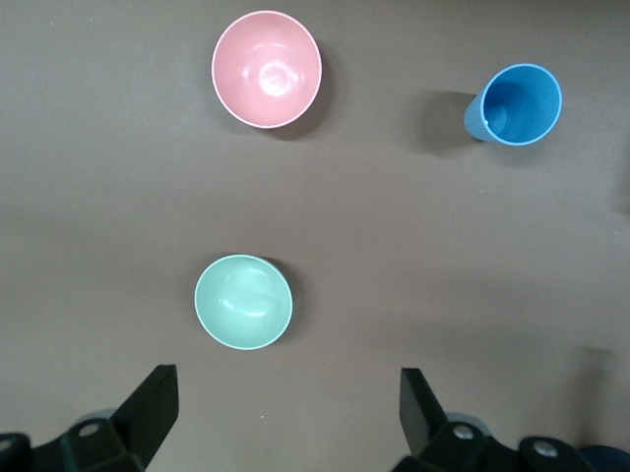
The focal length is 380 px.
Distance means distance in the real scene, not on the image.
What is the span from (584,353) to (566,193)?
0.23 metres

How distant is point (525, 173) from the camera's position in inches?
19.96

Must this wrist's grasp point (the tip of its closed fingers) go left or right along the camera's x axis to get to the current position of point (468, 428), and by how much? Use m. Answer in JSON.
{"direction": "right", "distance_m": 0.052}

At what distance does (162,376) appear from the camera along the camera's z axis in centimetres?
13.7

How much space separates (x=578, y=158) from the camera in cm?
49.9

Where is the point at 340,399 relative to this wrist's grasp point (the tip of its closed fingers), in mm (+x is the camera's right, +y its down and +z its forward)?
(46, 190, 420)

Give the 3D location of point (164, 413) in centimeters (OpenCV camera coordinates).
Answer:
(-5.6, 6.4, 13.8)

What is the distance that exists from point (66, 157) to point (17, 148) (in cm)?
7.6

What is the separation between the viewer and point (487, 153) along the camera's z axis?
50.7cm

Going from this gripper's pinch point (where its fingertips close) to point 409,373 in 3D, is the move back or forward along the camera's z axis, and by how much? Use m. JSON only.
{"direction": "back", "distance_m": 0.023}

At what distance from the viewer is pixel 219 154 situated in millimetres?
535

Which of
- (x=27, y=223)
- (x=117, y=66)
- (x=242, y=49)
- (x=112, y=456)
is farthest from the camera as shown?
(x=27, y=223)

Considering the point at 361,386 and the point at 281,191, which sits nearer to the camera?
the point at 281,191

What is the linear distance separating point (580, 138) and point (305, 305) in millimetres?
434

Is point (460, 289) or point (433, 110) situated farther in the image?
point (460, 289)

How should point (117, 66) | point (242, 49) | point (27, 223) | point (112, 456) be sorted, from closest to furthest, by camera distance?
point (112, 456) < point (242, 49) < point (117, 66) < point (27, 223)

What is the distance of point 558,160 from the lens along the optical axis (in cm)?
50.1

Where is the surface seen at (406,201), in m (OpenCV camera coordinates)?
(0.122, -0.050, 0.525)

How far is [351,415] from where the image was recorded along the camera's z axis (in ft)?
1.92

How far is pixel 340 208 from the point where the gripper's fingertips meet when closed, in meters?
0.39

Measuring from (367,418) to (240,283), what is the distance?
0.29 meters

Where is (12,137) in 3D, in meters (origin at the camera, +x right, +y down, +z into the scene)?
(-0.447, -0.147, 0.553)

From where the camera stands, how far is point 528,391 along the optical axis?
55.7 centimetres

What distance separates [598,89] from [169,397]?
1.942ft

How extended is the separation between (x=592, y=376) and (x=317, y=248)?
0.44m

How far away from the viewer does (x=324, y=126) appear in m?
0.52

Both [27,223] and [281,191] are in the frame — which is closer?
[281,191]
